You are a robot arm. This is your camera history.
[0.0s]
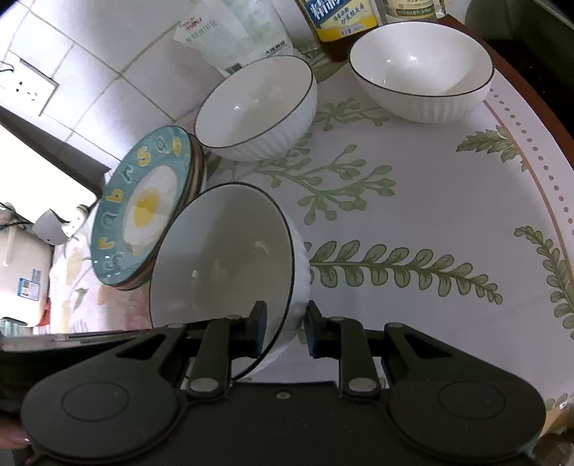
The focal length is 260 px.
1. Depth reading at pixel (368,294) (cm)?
about 16.9 centimeters
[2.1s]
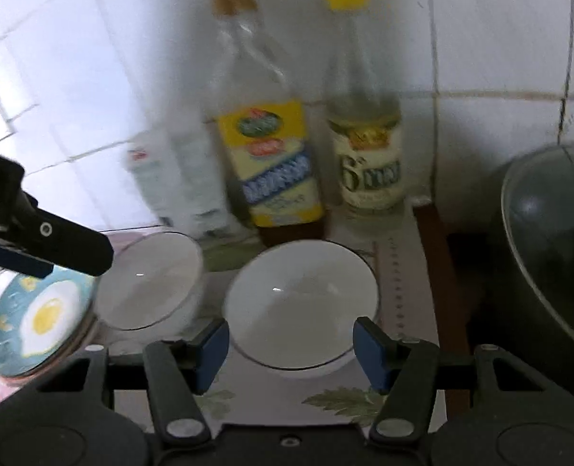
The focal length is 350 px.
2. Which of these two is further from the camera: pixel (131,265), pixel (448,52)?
pixel (131,265)
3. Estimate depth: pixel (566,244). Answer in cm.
about 27.1 centimeters
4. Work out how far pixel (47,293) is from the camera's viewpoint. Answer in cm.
about 36.1 centimeters
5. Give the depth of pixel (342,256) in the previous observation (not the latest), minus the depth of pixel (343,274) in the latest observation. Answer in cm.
-9.9 centimeters
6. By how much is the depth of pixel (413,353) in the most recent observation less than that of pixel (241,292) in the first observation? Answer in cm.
7.8 centimeters
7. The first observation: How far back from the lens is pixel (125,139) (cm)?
about 35.5 centimeters
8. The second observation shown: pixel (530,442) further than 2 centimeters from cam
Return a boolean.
true
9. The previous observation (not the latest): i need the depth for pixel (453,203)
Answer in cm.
about 16.0 centimeters
